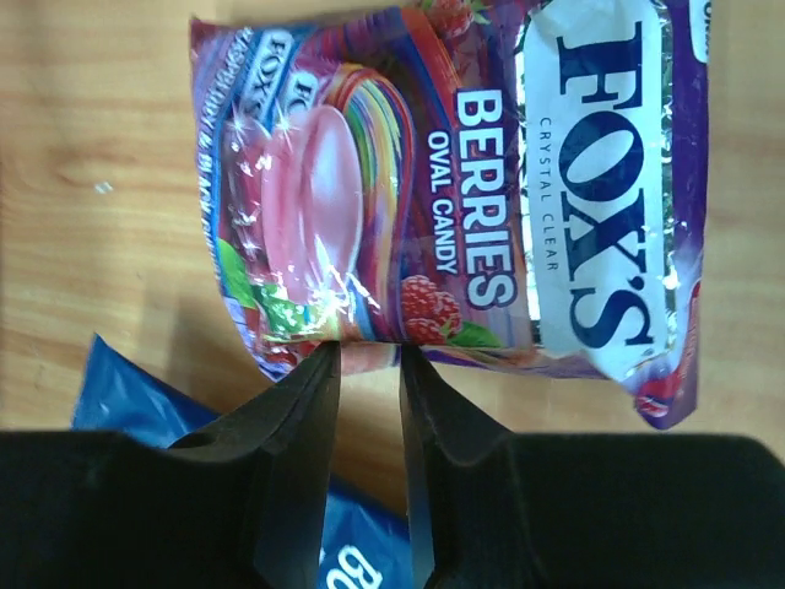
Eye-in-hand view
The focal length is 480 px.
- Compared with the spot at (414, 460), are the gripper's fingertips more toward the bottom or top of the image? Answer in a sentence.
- The gripper's fingertips are closer to the top edge than the spot at (414, 460).
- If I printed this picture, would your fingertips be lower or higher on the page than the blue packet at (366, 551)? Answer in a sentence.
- In the picture, the fingertips appear higher than the blue packet at (366, 551).
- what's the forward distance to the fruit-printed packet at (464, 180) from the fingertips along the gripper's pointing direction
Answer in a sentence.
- The along-axis distance from the fingertips to the fruit-printed packet at (464, 180) works out to 1 centimeter.
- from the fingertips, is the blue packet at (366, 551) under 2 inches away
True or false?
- False.
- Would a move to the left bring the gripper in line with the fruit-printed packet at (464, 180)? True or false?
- False.
